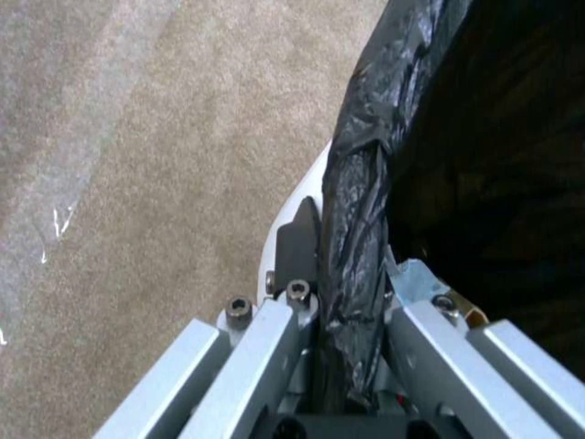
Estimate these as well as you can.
The spot at (x=189, y=372) has a depth from the camera of 6.9 centimetres.
As far as I can tell, the spot at (x=283, y=93) is 51.2 centimetres from the camera.
In the comparison between the spot at (x=108, y=152) and the spot at (x=203, y=69), the closer to the camera is the spot at (x=108, y=152).
The camera sees the spot at (x=80, y=258) at a depth of 32.6 centimetres.
The vector from the spot at (x=189, y=372) to the spot at (x=21, y=211) has a length of 37.1 centimetres.
The depth at the spot at (x=21, y=211) is 32.0 centimetres.
The spot at (x=131, y=232) is at a depth of 35.4 centimetres.
